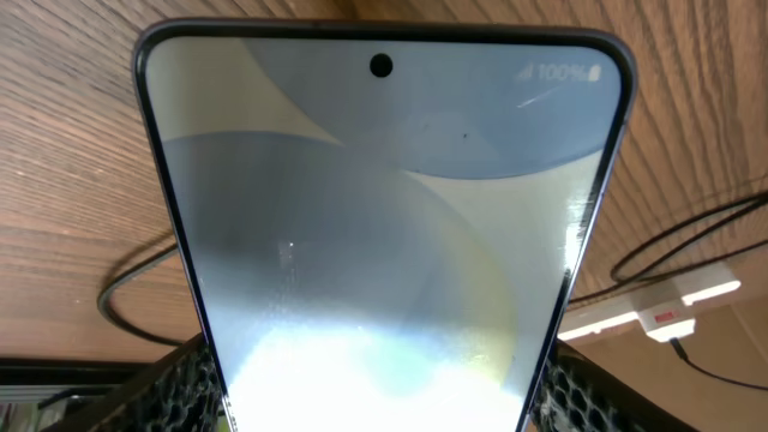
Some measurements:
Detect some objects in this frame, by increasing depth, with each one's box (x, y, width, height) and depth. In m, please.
1. black cable: [97, 244, 87, 103]; 0.229 m
2. black cable: [37, 386, 78, 24]; 0.335 m
3. white power strip: [558, 263, 182, 79]; 0.435 m

